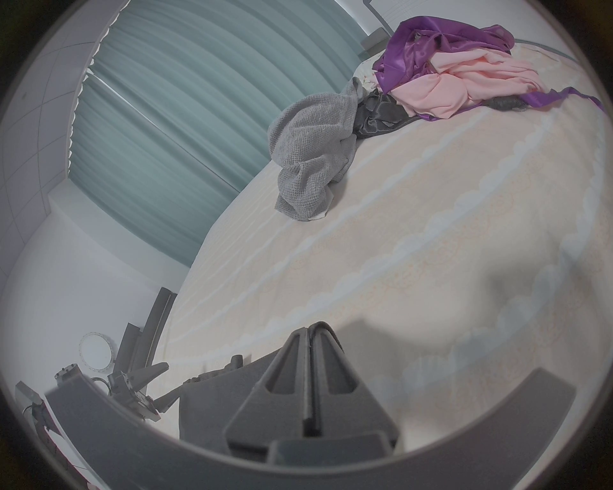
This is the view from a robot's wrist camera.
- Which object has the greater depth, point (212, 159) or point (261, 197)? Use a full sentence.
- Comparing point (261, 197) and point (212, 159), the more distant object is point (212, 159).
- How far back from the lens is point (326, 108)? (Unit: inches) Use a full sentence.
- Point (326, 108) sits 8.5 inches from the camera.
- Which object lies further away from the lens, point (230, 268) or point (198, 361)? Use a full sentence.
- Seen from the camera, of point (230, 268) and point (198, 361) the further one is point (230, 268).
